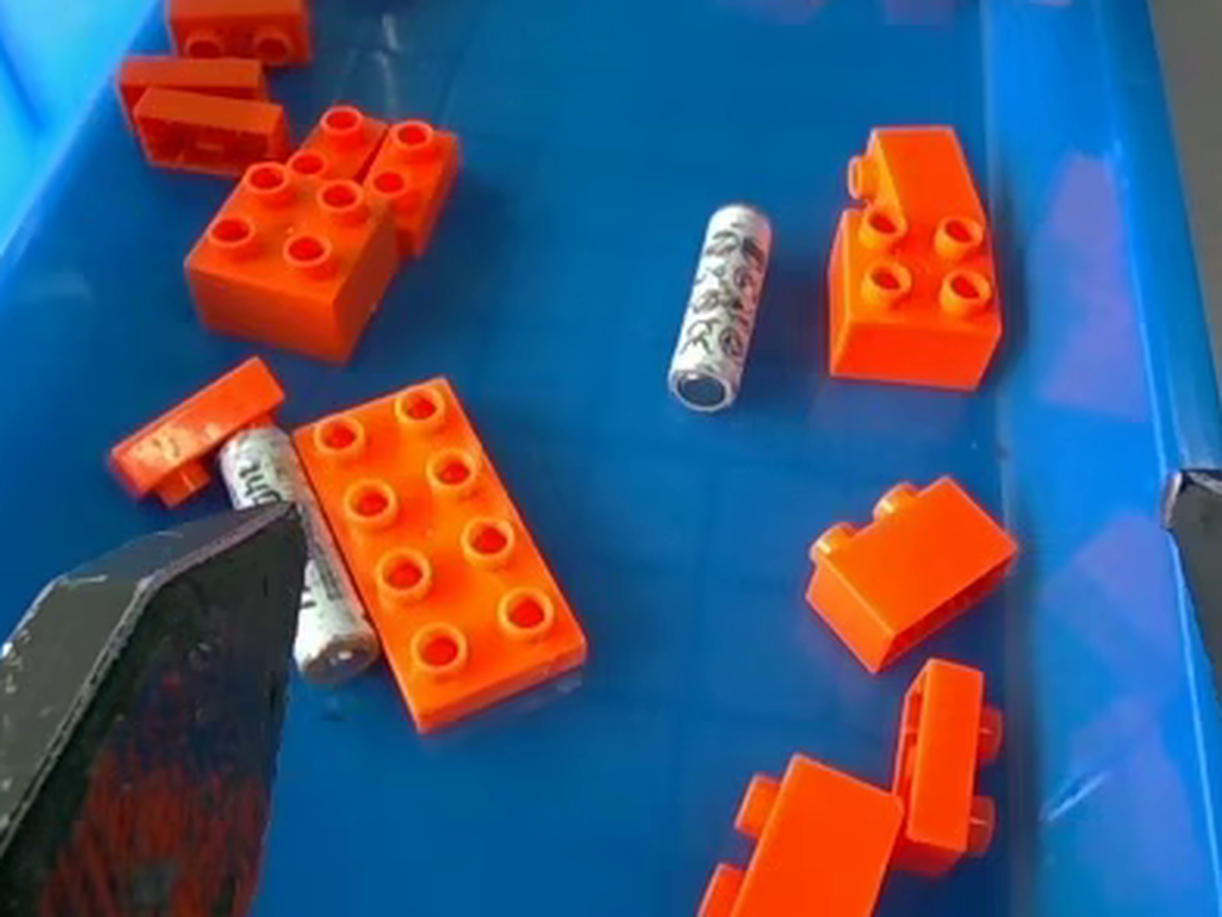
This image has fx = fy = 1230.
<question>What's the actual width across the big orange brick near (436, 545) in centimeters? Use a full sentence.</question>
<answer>A grasp on the big orange brick near (436, 545) requires a jaw opening of about 2.9 cm.</answer>
